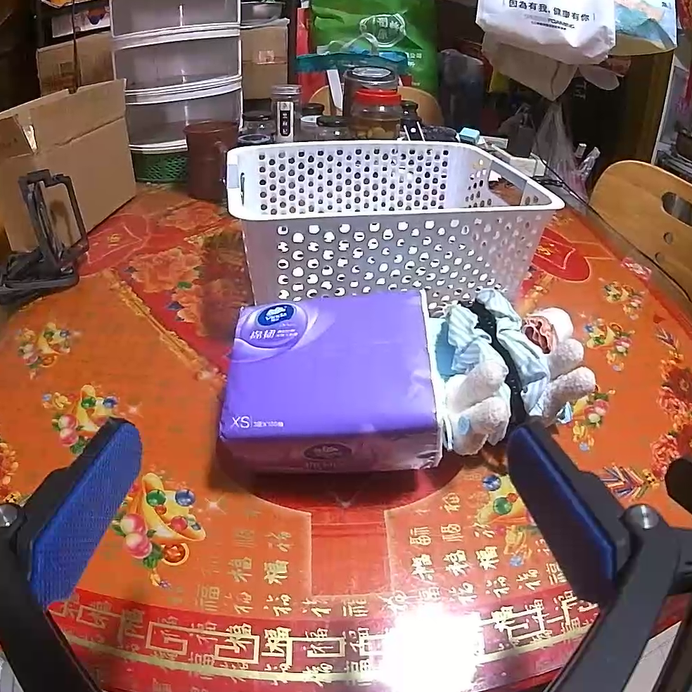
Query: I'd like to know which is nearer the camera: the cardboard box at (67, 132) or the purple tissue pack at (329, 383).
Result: The purple tissue pack.
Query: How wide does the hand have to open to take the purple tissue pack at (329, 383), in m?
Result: 0.117 metres.
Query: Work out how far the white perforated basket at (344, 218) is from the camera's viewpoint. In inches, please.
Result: 13.0 inches.
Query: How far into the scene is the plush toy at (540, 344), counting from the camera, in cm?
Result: 28.2 centimetres.
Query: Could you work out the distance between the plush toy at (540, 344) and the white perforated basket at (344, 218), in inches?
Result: 6.9 inches.
